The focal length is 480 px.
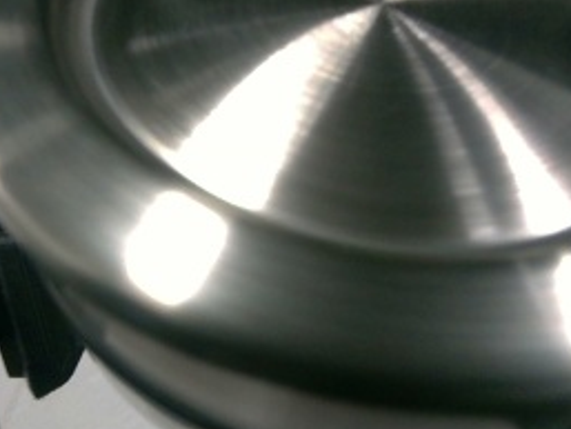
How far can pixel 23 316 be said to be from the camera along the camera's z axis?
8.2cm

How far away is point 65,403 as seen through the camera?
0.179 metres

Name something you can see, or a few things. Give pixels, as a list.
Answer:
- lid [372, 132]

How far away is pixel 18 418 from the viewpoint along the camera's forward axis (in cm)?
17.5

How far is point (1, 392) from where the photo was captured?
179 mm

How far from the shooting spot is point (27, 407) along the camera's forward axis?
0.177 m
